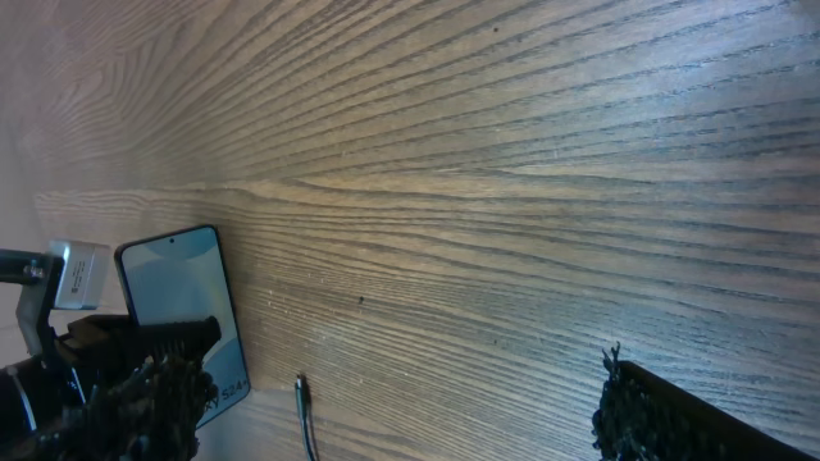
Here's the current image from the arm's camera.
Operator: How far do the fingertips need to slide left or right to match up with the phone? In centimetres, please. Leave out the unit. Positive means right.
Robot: -17.9
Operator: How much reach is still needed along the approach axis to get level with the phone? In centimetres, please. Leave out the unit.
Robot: 19.7
